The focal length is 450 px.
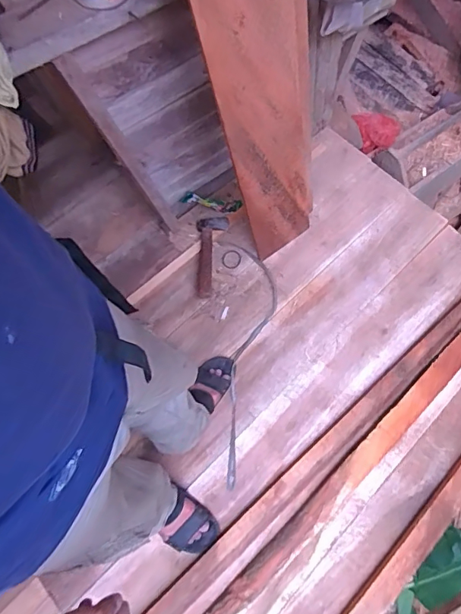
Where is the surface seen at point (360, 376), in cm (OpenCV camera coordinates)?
(37.9, 19.3, 129.0)

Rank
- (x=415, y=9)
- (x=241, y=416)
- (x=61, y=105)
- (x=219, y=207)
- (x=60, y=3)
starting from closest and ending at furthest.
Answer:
(x=60, y=3)
(x=241, y=416)
(x=219, y=207)
(x=61, y=105)
(x=415, y=9)

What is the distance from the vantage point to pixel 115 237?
155.4 centimetres

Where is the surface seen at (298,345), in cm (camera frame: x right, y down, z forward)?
(21.2, 10.9, 135.8)

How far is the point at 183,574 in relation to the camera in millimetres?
1205

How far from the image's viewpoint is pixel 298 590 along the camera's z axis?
1.180m

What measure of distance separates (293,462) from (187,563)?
0.331 m

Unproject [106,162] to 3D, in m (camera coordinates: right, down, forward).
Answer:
(-0.421, -0.519, 1.636)

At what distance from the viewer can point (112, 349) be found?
0.530m

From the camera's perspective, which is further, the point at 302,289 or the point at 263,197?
the point at 302,289

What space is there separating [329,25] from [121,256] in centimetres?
94.0

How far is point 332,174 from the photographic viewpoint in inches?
59.65

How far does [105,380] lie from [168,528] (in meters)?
0.853

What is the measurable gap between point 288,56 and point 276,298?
73.4cm

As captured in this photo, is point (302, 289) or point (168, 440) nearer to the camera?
point (168, 440)

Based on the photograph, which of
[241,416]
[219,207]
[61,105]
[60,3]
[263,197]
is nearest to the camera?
[60,3]

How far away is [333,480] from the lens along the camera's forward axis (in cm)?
121.5

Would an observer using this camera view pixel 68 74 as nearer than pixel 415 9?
Yes

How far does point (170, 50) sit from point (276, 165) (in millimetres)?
349

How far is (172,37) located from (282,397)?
95.8cm

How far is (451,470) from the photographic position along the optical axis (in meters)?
1.173

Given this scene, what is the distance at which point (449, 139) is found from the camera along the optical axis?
168.1 centimetres

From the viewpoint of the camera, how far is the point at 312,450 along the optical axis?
1.254 metres
